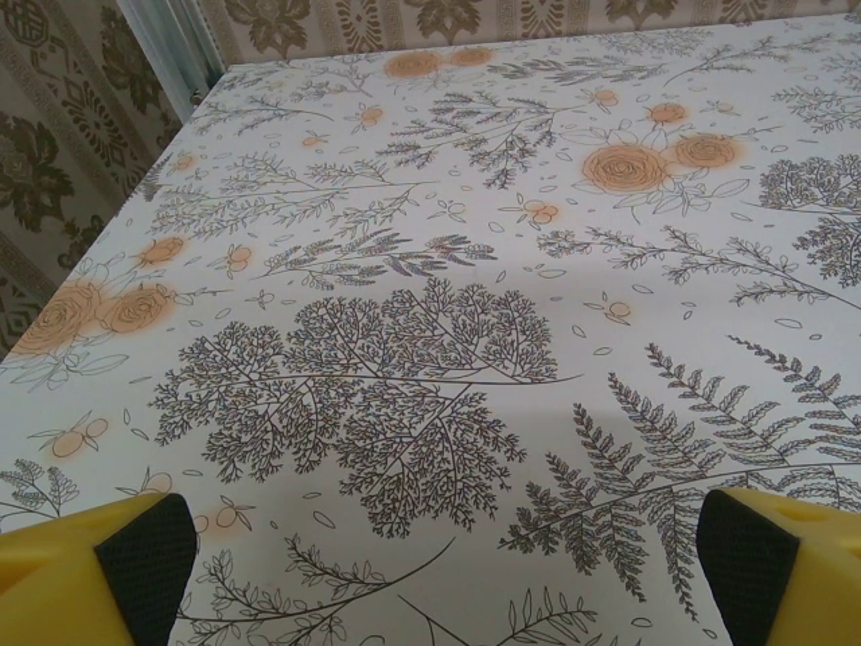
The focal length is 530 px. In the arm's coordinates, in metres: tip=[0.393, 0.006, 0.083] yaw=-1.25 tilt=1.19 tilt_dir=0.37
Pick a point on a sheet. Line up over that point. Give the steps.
Sheet: at (444, 319)
Going straight down, the gripper lands at: (473, 613)
Gap right in the image ≈ -0.006 m
Gap up in the image ≈ 0.106 m
Image right, in the arm's axes = (cos(yaw), sin(yaw)) = (cos(-1.25), sin(-1.25)) = (0.315, -0.949)
Image up, in the arm's axes = (-sin(yaw), cos(yaw)) = (0.949, 0.315)
Move = gap right × image right + gap up × image up = -0.006 × (0.315, -0.949) + 0.106 × (0.949, 0.315) = (0.099, 0.039) m
Goal = tip + move = (0.393, 0.006) + (0.099, 0.039) = (0.492, 0.045) m
Length of the move = √(0.099² + 0.039²) = 0.106 m
Lined up to begin with (within 0.02 m)? 0.106 ≥ 0.02, so no
